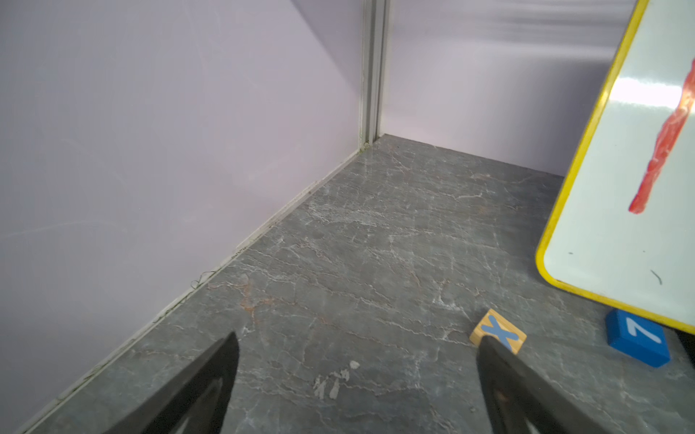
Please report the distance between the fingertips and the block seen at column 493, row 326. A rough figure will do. 160 millimeters
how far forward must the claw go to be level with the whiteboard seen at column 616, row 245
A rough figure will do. 104 millimeters
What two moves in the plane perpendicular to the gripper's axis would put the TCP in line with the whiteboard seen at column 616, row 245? right by 219 millimeters; down by 23 millimeters
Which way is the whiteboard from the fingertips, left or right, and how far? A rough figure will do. right by 219 millimeters
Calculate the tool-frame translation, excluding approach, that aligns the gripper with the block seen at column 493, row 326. right by 117 millimeters; down by 78 millimeters
